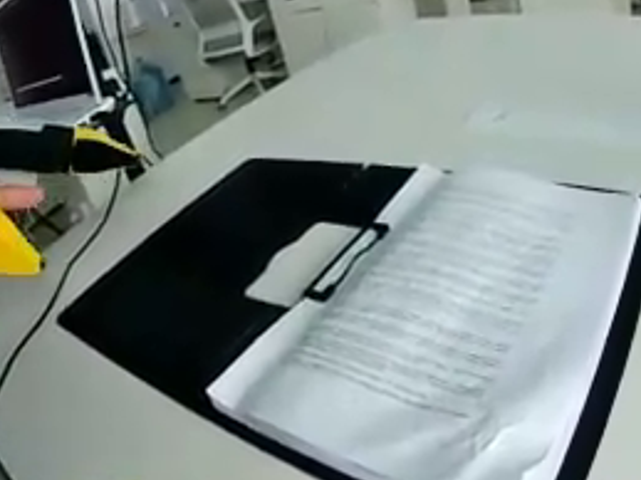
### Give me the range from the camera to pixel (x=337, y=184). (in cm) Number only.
54.2

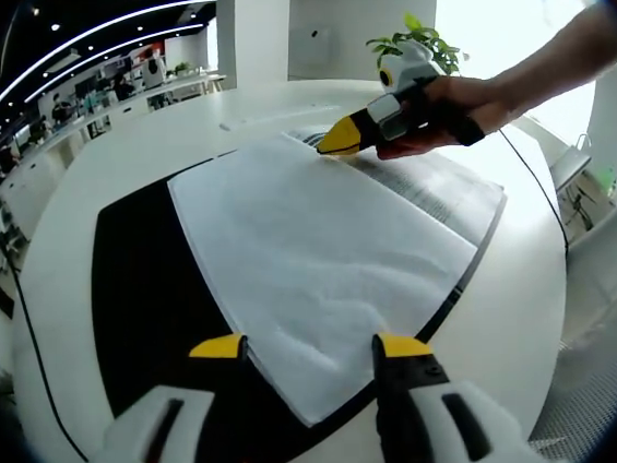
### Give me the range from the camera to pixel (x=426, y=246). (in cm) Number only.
16.9

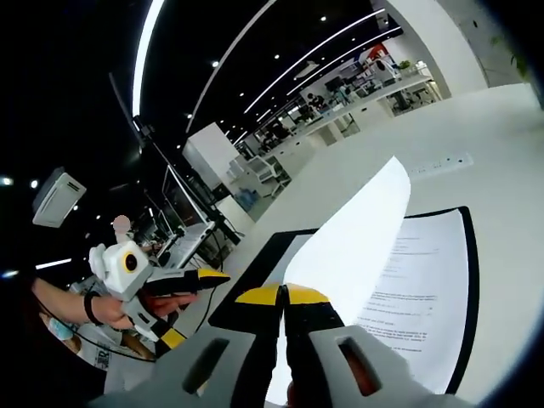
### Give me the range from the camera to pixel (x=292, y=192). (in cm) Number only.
75.3

